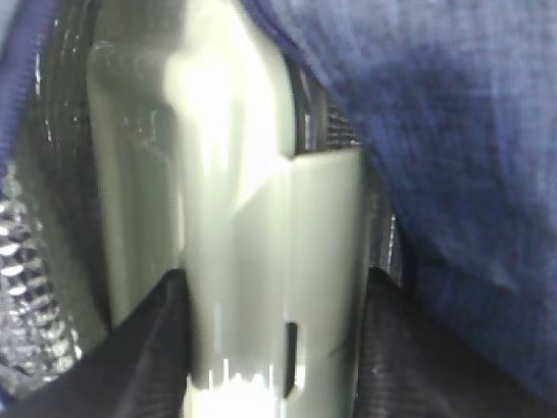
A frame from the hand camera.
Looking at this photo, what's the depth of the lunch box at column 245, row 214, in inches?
3.4 in.
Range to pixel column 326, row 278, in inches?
3.6 in.
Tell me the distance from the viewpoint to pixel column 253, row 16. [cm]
8.1 cm.
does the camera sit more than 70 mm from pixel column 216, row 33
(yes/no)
Yes.
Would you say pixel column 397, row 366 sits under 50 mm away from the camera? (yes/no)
No.
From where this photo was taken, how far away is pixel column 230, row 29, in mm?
83 mm.
